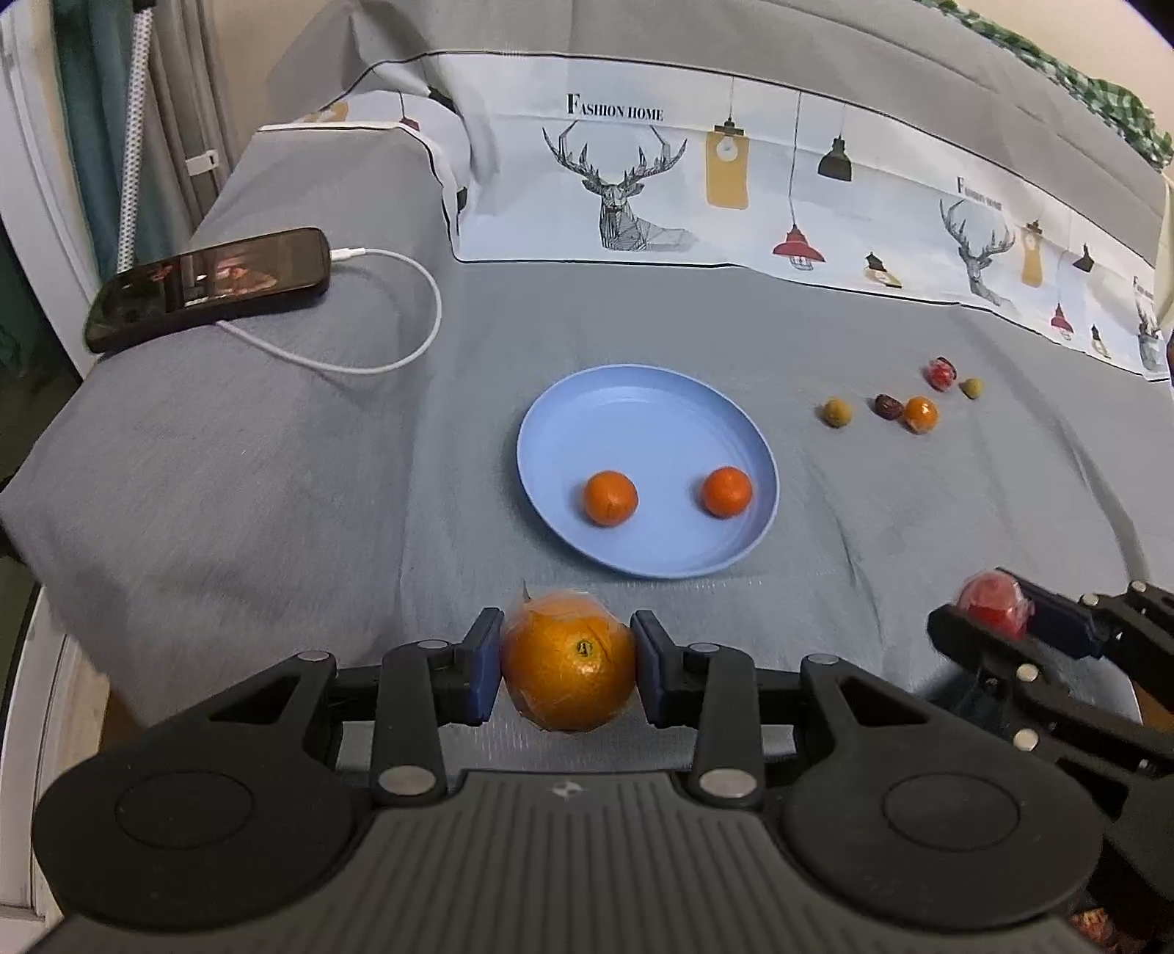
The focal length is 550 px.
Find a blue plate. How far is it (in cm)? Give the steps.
Location: (646, 390)
Edge pixels: (531, 406), (762, 537)
Size in pixels = √((762 - 531)² + (537 - 406)²) = 266 px
Physical size ≈ 20.0 cm
Depth = focal length × physical size / size in pixels = 550 × 20.0 / 266 = 41.4 cm
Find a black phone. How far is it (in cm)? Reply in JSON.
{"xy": [210, 287], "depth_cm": 25.6}
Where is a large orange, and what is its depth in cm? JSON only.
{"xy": [567, 663], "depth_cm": 11.8}
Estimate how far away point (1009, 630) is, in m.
0.134
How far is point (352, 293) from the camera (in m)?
0.311
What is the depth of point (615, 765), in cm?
30.1
